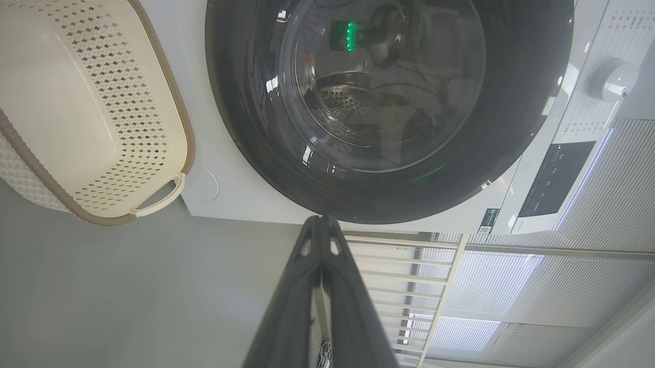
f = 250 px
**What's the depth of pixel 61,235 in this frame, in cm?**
Estimated at 36 centimetres.

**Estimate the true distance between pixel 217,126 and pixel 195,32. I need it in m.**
Estimated: 0.14 metres.

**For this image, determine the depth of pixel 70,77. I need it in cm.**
I'd say 35 centimetres.

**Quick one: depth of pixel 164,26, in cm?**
34 centimetres, roughly.

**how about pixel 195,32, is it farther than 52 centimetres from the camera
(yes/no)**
No.

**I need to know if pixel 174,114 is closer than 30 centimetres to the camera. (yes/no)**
No.

